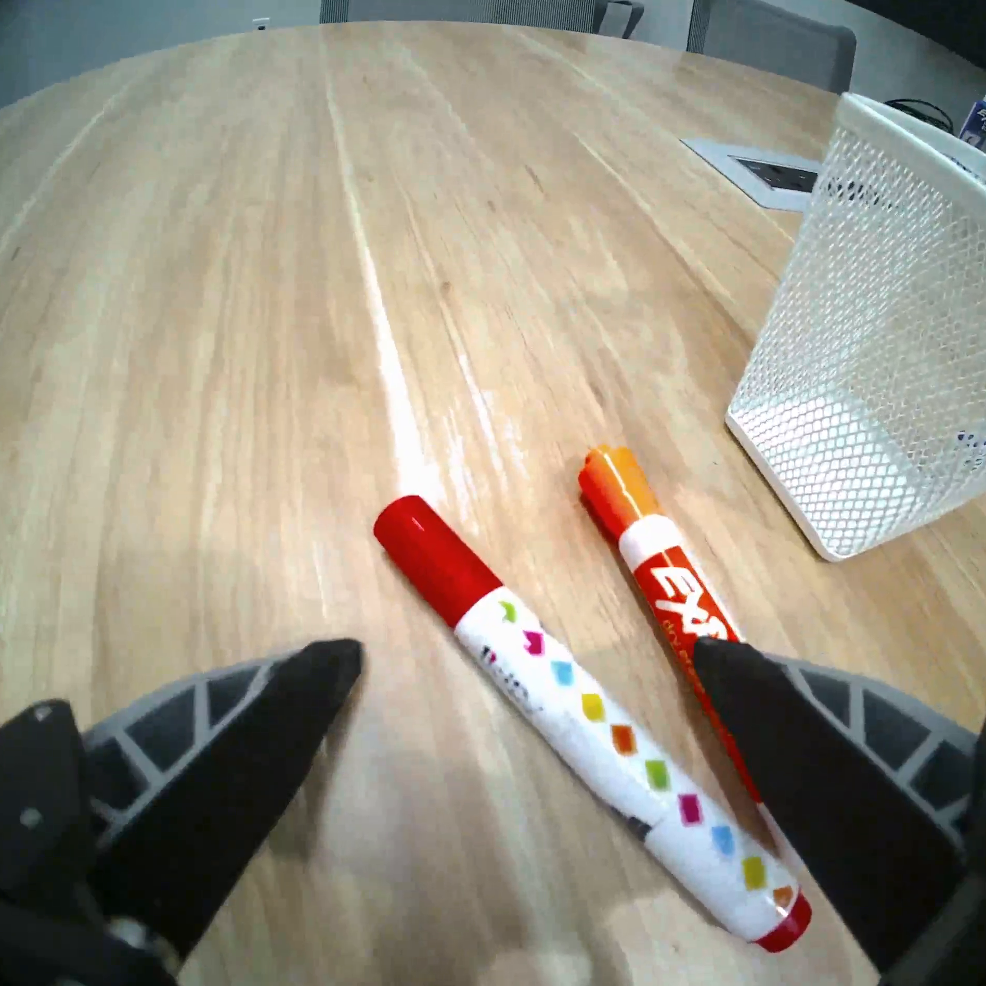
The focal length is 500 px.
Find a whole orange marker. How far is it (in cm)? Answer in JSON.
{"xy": [685, 607], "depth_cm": 12.9}
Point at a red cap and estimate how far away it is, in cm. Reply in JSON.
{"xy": [436, 560], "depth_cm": 12.3}
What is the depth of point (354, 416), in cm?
16.4
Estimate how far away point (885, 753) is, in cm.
6.3
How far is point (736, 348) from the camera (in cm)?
21.8
